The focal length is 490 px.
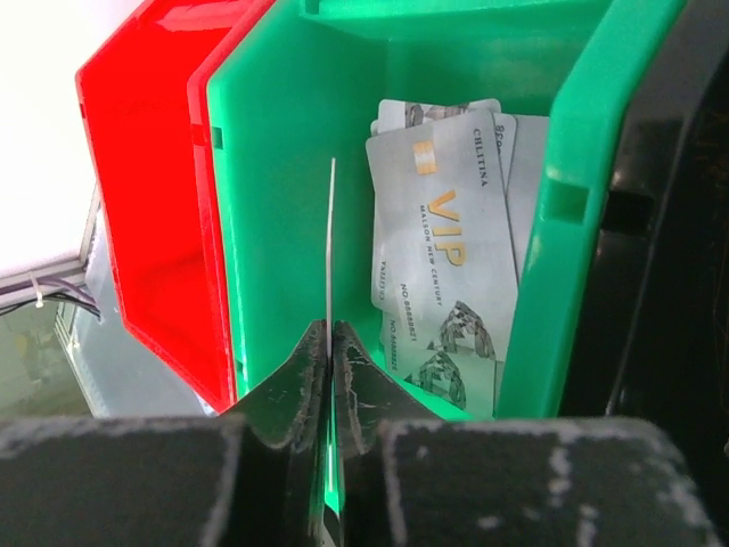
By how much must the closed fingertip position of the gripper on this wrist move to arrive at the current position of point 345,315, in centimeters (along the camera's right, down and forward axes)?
(0.2, 0.0, 7.1)

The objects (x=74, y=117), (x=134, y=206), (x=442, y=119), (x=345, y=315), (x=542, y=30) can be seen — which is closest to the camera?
(x=542, y=30)

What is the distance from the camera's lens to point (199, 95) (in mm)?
155

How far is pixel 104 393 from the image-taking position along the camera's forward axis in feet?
2.148

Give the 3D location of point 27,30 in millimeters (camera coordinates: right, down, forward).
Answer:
(-202, -146, 280)

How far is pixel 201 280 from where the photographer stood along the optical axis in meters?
0.288

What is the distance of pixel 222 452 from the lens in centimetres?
3.2

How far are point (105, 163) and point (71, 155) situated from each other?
0.202 metres

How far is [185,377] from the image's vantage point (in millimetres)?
236

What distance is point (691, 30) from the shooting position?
82mm

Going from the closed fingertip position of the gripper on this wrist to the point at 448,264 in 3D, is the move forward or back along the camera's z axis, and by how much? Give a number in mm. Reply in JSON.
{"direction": "forward", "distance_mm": 32}

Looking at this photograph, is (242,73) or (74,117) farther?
(74,117)

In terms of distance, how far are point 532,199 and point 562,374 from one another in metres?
0.068

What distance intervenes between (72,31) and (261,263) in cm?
24.3

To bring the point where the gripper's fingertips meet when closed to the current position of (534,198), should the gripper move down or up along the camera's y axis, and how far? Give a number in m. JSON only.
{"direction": "up", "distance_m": 0.041}

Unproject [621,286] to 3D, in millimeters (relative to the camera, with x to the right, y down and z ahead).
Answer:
(45, 2, 88)

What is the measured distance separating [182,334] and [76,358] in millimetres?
560

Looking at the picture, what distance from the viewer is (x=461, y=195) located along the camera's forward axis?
16.7 centimetres

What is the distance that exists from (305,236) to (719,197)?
12.8 cm

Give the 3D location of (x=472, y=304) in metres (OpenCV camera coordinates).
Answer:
(0.038, 0.011, 0.179)

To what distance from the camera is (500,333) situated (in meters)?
0.174

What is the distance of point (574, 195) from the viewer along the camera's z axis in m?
0.088

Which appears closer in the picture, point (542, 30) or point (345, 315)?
point (542, 30)

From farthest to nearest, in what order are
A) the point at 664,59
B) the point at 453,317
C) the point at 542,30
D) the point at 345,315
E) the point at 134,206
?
1. the point at 134,206
2. the point at 345,315
3. the point at 453,317
4. the point at 542,30
5. the point at 664,59

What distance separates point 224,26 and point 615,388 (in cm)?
19.0

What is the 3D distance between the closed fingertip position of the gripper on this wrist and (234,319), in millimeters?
51

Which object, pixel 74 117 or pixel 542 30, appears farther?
pixel 74 117
